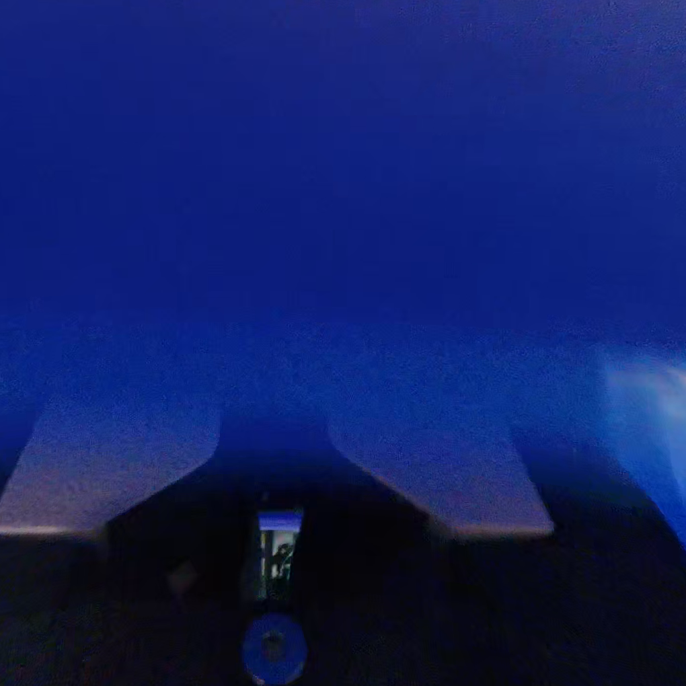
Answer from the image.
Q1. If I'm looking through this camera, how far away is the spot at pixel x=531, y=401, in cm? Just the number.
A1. 7.2

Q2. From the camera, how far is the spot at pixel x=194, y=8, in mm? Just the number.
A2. 67

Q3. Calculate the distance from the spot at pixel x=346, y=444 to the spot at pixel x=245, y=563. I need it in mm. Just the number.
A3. 76

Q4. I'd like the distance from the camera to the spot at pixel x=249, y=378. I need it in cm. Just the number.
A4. 7.0

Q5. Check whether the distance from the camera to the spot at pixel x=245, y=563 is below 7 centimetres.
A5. No

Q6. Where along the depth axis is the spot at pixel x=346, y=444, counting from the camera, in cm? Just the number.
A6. 7.4

